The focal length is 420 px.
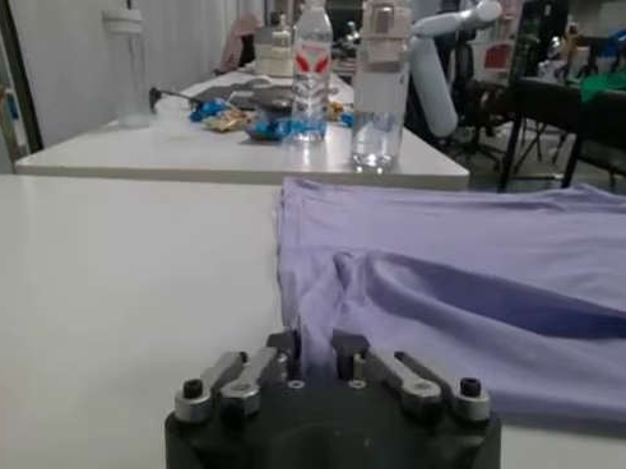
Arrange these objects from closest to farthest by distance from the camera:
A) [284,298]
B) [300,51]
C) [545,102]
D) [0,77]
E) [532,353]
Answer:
1. [532,353]
2. [284,298]
3. [0,77]
4. [300,51]
5. [545,102]

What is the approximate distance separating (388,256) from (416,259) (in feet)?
0.063

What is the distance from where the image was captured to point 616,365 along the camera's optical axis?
0.226m

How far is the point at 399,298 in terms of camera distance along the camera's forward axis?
0.271 metres

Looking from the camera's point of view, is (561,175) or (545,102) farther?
(561,175)

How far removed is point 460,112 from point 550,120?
1136 millimetres

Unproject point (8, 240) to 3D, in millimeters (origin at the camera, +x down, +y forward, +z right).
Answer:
(5, 329, -250)

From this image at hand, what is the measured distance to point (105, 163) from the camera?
535 millimetres

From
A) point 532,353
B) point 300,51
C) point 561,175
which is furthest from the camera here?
point 561,175

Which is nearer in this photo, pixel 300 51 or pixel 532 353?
pixel 532 353

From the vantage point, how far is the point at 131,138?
27.10 inches

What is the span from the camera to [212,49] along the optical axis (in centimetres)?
483.1

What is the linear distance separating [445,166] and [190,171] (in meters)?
0.346

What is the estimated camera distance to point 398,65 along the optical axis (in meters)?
0.532

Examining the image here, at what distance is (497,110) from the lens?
3.124 m

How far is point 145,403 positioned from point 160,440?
2.4cm

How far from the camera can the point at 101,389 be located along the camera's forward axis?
195mm

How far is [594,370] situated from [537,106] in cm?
282.7

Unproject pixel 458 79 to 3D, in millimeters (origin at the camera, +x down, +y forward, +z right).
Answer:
(-1293, 3583, 1208)

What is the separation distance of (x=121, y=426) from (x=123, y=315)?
8.6 centimetres

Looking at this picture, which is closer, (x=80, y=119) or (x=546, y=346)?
(x=546, y=346)

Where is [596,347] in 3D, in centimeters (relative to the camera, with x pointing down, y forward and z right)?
(6.4, 24.3, 16.0)

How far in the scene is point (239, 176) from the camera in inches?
21.05
